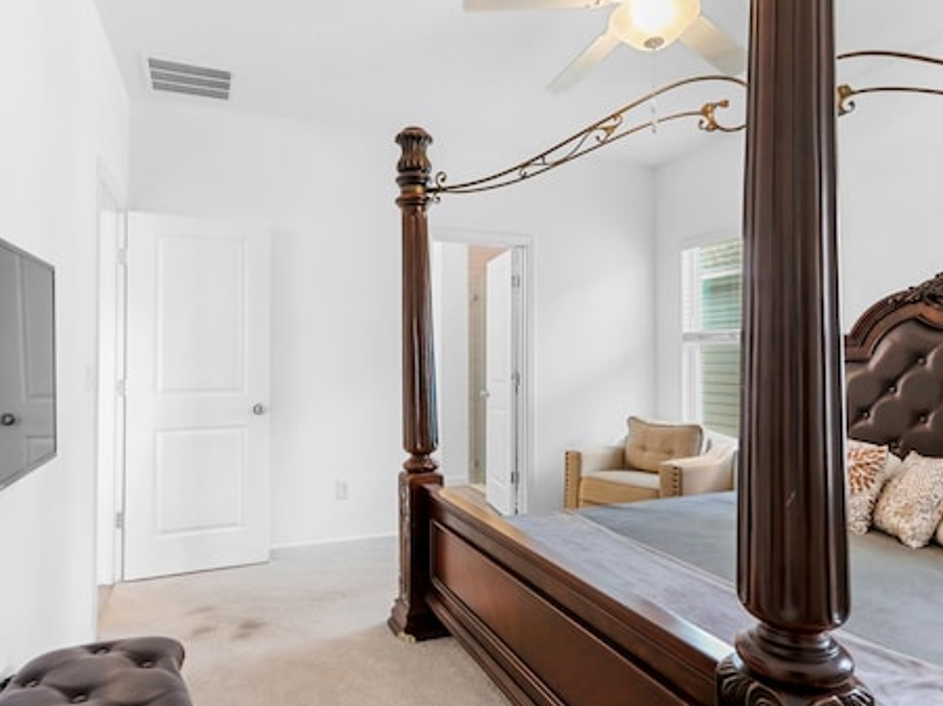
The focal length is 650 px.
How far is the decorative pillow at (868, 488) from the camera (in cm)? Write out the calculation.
Endpoints: (864, 442), (864, 534)
Actual span ≈ 35.4 cm
Apparent span = 534 − 442 = 92 px
Distance from the camera = focal length × actual span / apparent span = 650 × 35.4 / 92 = 250.1 cm
